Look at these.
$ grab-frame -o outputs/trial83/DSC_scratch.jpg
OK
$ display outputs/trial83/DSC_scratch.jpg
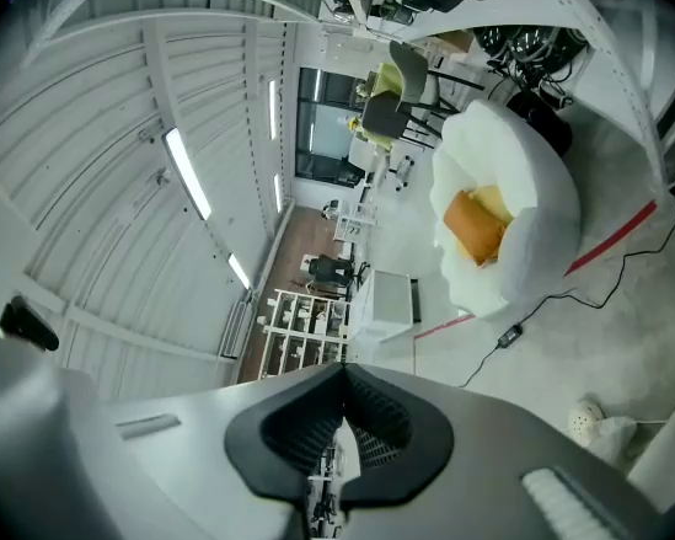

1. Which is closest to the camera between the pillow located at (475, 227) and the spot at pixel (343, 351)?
pillow located at (475, 227)
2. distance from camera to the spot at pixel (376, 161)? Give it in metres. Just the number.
2.33
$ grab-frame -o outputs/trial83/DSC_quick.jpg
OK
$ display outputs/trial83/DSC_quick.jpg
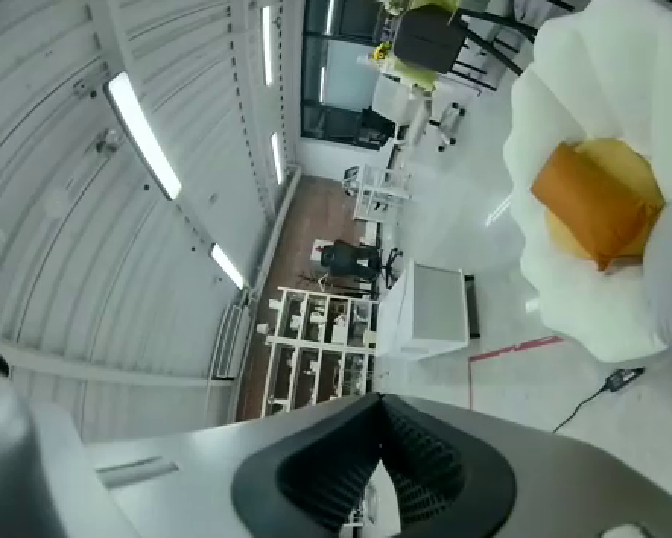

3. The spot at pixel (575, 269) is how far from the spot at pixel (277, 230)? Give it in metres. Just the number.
5.52
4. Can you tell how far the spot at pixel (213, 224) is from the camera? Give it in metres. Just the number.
3.44
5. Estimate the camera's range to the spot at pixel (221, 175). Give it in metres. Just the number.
3.35
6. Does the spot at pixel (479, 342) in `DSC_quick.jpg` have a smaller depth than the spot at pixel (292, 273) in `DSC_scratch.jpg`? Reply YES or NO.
YES
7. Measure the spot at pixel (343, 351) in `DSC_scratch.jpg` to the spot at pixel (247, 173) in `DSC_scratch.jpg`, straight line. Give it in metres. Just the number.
4.57
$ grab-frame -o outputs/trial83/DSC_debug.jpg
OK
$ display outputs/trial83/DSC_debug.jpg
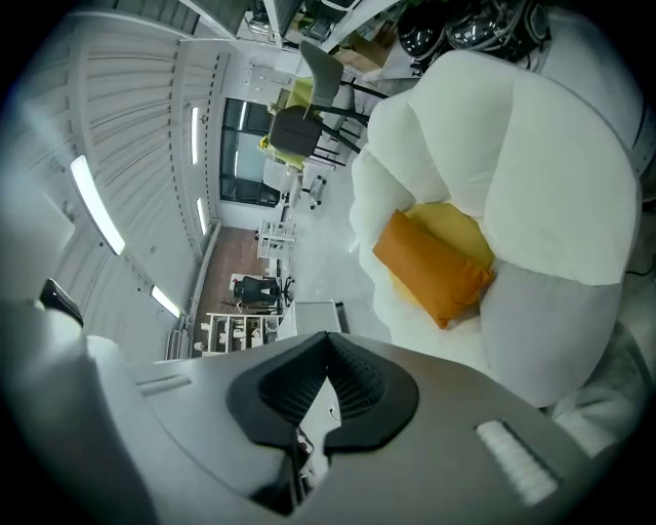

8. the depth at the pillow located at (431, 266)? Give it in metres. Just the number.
0.36
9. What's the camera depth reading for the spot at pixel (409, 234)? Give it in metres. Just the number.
0.43
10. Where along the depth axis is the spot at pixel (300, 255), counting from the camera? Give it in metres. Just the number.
2.87
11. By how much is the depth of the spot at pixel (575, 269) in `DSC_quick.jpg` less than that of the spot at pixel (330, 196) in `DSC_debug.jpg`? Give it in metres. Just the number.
1.42
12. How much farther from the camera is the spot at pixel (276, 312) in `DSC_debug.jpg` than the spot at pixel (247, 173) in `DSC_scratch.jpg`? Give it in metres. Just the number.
0.62
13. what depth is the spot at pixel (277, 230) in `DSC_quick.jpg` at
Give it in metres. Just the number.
5.47
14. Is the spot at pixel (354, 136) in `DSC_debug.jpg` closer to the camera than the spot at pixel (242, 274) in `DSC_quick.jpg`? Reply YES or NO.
YES
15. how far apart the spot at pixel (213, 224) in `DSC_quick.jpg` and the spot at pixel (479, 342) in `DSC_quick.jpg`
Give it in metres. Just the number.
3.75
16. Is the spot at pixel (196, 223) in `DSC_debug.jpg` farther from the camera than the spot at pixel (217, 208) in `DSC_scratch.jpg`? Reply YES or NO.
YES
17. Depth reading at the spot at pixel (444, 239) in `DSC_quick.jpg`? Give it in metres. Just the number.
1.88
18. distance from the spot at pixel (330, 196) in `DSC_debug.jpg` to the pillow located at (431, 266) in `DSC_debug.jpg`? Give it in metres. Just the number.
1.68
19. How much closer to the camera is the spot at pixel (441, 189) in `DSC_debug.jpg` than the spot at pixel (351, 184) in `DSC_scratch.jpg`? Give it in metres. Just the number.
5.68
